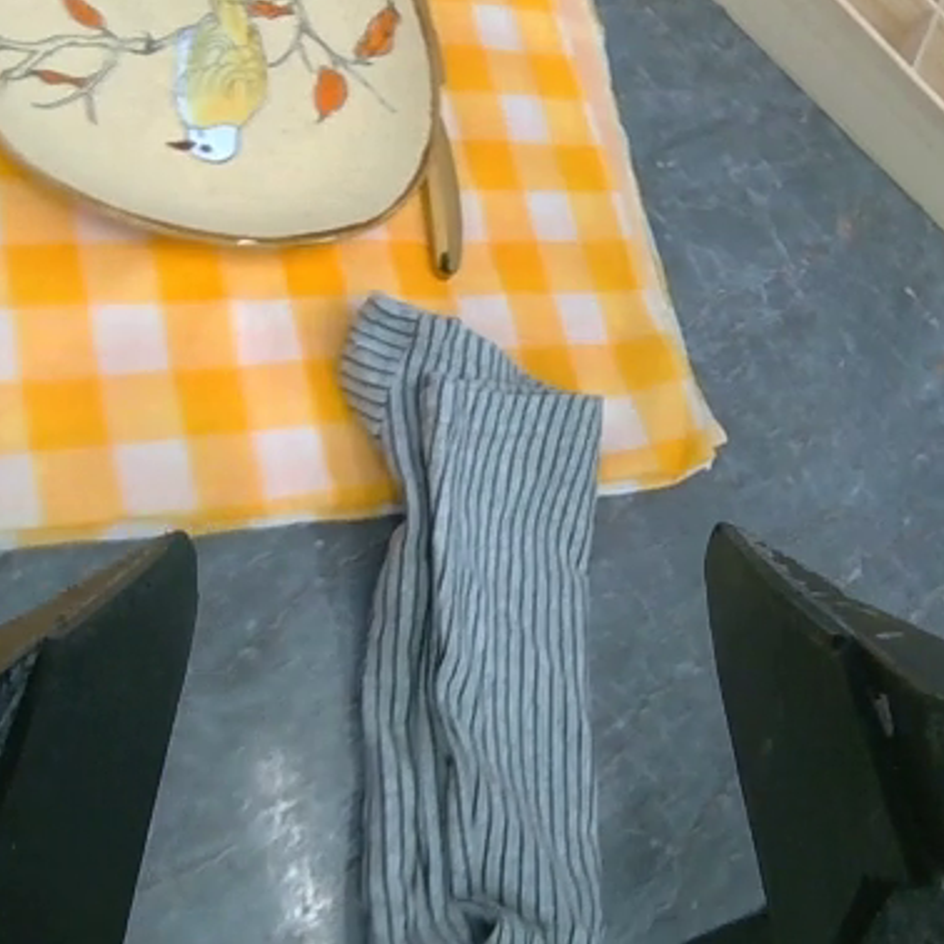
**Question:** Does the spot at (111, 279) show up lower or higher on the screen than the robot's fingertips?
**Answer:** higher

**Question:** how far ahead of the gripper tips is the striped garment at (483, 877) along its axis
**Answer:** 0.019 meters

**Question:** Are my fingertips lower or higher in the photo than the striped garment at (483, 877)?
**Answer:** higher

